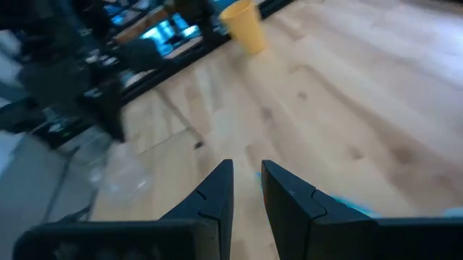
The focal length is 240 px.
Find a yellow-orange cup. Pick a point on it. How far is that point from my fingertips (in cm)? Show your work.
Where the fingertips would meet: at (253, 169), depth ≈ 10.9 cm
Yellow-orange cup: at (240, 16), depth ≈ 50.2 cm
Forward = object depth - fingertip depth = 50.2 - 10.9 = 39.3 cm
Right of the fingertips ≈ 1.1 cm
Down from the fingertips ≈ -25.9 cm
Distance = sqrt(forward^2 + right^2 + down^2) = sqrt(39.3^2 + 1.1^2 + (-25.9)^2) = 47.1 cm
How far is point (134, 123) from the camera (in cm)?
62.2
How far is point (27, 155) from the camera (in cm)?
311.2
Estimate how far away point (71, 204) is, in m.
1.976
